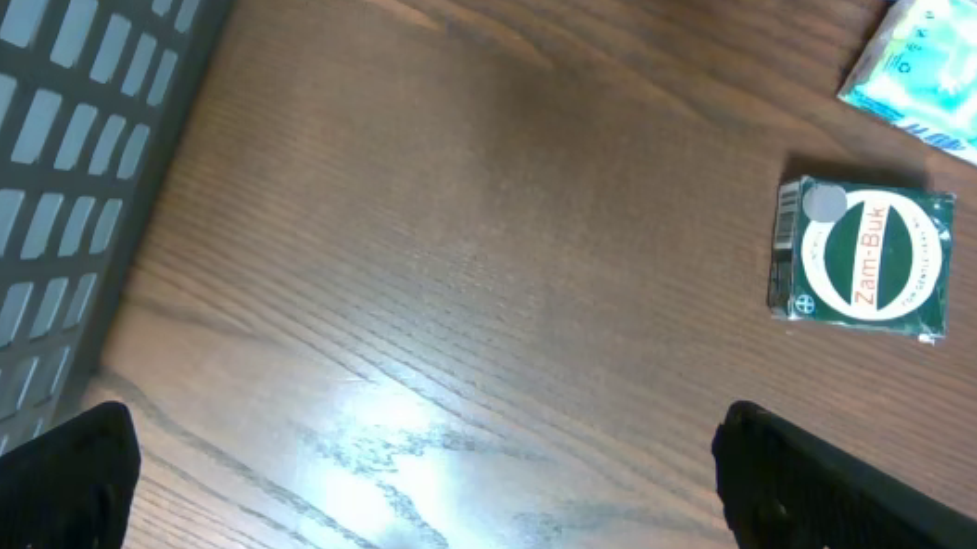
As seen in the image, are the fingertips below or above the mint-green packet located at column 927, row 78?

below

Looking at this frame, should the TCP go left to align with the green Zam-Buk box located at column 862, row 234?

no

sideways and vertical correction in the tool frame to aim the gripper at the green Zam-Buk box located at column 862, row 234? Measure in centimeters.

19.1 cm right, 4.4 cm down

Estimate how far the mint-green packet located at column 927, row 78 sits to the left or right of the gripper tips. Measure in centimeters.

21.6 cm right

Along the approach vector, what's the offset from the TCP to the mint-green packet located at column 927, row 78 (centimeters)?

18.4 cm

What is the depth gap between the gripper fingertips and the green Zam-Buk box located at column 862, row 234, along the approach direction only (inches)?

6.2 in

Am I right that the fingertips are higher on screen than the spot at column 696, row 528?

yes

